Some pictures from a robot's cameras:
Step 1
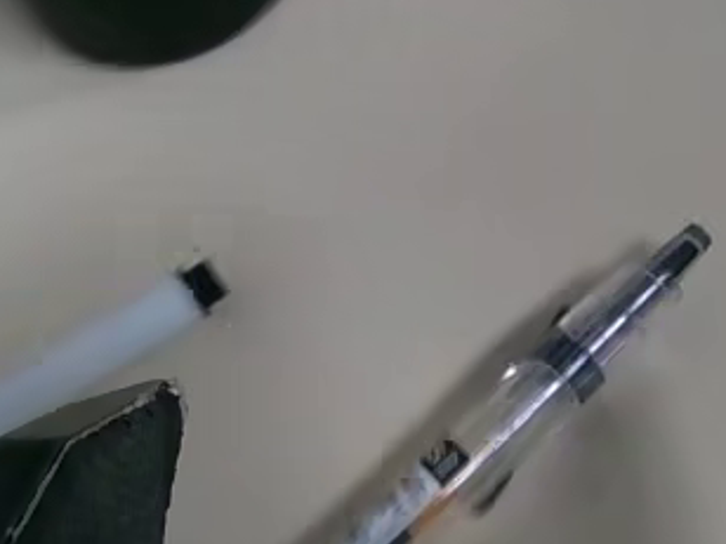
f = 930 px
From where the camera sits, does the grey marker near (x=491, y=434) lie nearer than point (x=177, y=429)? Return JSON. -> {"estimate": false}
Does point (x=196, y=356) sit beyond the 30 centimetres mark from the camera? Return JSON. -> {"estimate": false}
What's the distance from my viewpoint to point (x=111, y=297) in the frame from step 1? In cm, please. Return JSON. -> {"estimate_cm": 16.5}
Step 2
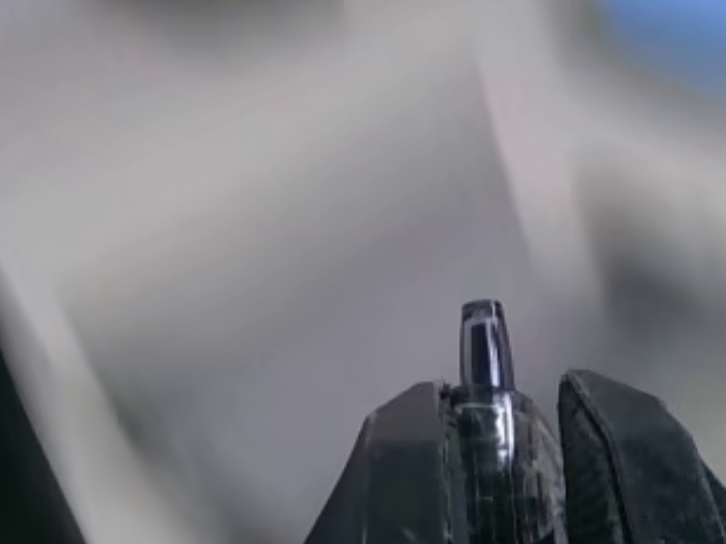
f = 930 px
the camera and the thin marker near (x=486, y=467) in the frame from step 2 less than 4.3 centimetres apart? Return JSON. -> {"estimate": false}
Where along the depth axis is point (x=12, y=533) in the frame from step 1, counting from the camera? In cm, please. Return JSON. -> {"estimate_cm": 6.6}
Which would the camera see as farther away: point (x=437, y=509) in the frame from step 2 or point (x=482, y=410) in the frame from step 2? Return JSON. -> {"estimate": "point (x=482, y=410) in the frame from step 2"}
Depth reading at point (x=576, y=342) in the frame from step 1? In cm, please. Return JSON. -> {"estimate_cm": 14.2}
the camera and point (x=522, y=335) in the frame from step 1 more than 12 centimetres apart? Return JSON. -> {"estimate": true}
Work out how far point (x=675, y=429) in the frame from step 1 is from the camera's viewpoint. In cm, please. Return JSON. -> {"estimate_cm": 13.5}
